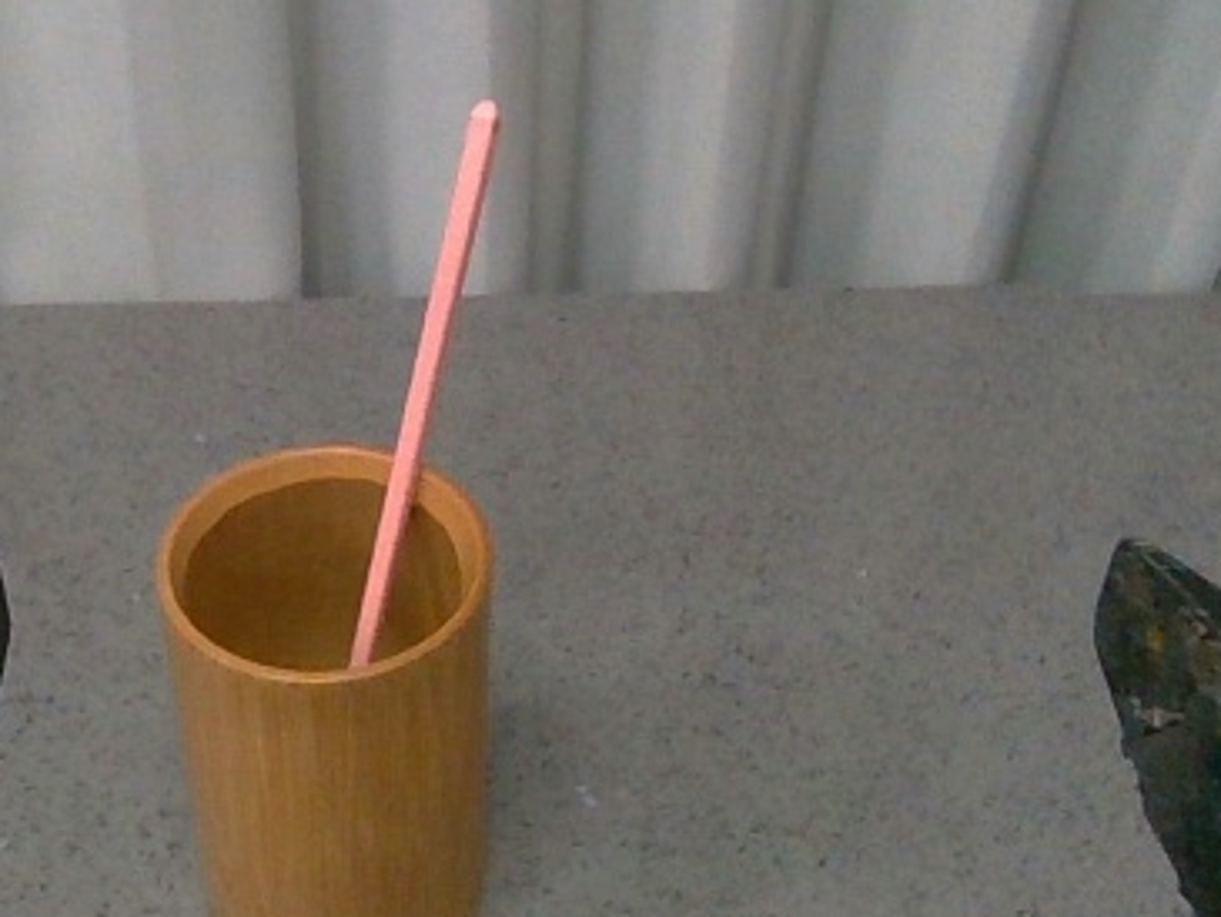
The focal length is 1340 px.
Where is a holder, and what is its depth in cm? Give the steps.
Position in the image: (326, 727)
Opposite edges: (185, 727), (486, 727)
Span in the image = 486 − 185 = 301 px
Real span ≈ 7.2 cm
Depth = focal length × real span / span in the image = 1340 × 7.2 / 301 = 32.1 cm
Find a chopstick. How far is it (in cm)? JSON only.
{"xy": [436, 359], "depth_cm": 33.9}
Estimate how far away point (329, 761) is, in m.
0.298
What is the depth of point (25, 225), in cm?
65.1
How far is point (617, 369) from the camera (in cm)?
61.1
